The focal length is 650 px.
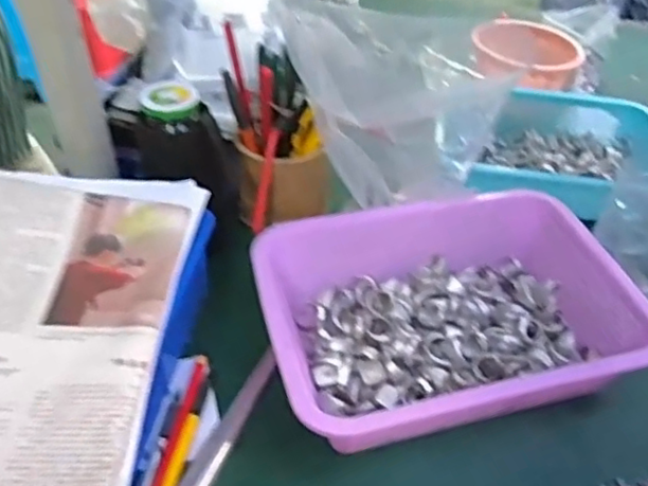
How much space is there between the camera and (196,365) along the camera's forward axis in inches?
21.95

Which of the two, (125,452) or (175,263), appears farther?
(175,263)

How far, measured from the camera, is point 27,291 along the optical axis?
0.478 metres

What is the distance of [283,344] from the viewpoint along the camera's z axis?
476 millimetres

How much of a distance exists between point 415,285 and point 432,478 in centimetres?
18.9

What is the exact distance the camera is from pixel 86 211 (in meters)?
0.520

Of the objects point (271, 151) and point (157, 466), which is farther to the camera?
point (271, 151)

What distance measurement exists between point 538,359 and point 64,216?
394mm

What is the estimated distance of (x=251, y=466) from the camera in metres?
0.485

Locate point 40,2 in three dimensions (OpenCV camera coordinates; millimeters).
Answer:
(-210, -179, 506)

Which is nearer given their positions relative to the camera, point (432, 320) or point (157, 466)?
point (157, 466)

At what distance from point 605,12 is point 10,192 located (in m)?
0.815

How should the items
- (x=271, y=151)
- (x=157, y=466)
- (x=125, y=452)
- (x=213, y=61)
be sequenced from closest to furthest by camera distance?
(x=125, y=452) → (x=157, y=466) → (x=271, y=151) → (x=213, y=61)

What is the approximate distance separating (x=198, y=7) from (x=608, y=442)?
60.5 centimetres

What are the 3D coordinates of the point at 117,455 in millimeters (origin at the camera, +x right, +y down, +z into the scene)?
(-121, 126, 389)

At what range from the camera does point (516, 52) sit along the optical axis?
0.835m

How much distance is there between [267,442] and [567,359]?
0.827 ft

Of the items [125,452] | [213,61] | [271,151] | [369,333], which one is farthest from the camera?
[213,61]

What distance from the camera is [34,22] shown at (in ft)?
1.691

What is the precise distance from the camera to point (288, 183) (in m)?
0.649

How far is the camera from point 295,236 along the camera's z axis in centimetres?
58.6

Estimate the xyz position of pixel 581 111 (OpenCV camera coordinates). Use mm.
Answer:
(326, -165, 793)

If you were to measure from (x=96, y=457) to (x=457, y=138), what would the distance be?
1.330 feet
